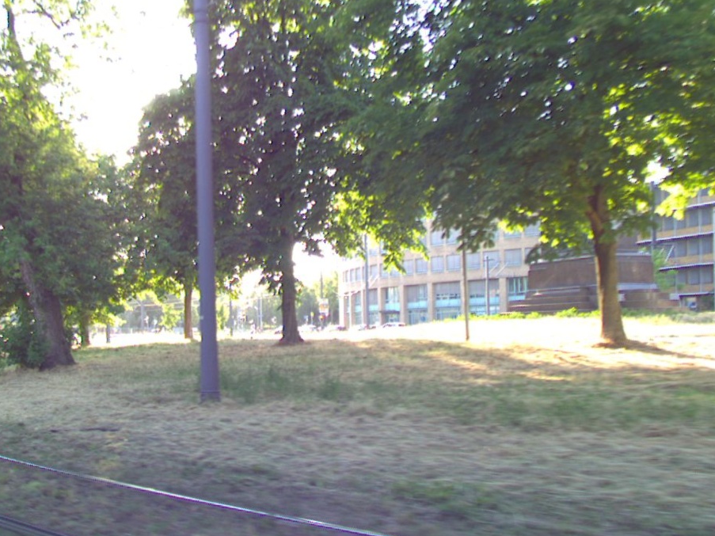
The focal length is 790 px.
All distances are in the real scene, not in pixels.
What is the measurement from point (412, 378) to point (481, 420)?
5.23 meters

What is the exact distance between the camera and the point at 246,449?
821cm

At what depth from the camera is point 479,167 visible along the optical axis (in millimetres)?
17033

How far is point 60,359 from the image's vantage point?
1913 centimetres

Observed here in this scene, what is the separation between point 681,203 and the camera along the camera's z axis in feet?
65.6

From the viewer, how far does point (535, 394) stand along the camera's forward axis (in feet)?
36.6

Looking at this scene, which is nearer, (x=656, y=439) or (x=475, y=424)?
(x=656, y=439)

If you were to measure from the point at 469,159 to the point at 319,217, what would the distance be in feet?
28.9

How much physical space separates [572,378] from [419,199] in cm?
637

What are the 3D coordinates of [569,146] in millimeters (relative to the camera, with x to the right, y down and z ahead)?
(3505, -1962, 14255)

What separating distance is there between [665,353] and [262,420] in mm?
9647

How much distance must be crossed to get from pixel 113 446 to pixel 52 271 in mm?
8596

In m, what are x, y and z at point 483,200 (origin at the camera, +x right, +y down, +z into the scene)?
(2.15, -1.13, 14.50)

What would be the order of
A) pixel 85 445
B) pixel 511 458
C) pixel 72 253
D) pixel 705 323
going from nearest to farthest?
pixel 511 458
pixel 85 445
pixel 72 253
pixel 705 323

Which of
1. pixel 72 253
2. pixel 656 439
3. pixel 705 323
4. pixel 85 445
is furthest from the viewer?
pixel 705 323

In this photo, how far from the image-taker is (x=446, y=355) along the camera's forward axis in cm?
1838

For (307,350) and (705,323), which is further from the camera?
(705,323)

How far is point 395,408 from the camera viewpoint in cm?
995

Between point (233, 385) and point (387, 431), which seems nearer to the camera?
point (387, 431)

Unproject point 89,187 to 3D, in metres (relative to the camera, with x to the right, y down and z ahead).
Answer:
(-6.43, -1.91, 18.48)

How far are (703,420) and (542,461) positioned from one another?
2112 millimetres

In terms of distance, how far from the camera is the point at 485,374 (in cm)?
1434

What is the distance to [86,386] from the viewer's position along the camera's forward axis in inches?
611
